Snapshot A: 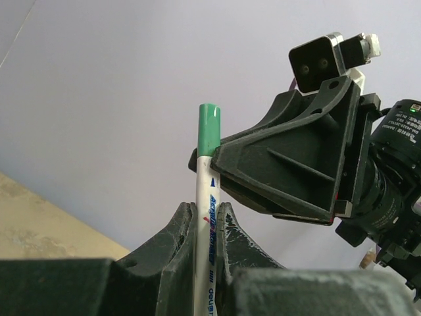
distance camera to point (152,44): 63.8 cm.
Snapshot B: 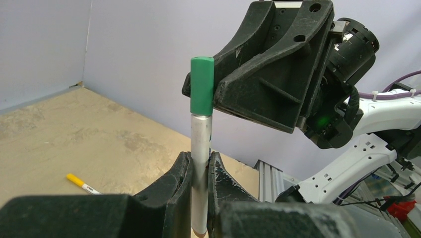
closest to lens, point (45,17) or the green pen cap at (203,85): The green pen cap at (203,85).
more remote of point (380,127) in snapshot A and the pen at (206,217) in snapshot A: Point (380,127) in snapshot A.
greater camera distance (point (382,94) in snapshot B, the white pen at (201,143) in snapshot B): Point (382,94) in snapshot B.
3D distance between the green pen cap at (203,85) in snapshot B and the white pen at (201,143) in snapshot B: 3.3 cm.
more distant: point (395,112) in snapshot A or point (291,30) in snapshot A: Point (291,30) in snapshot A.
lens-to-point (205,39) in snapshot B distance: 65.9 cm.
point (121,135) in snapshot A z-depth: 66.6 cm.
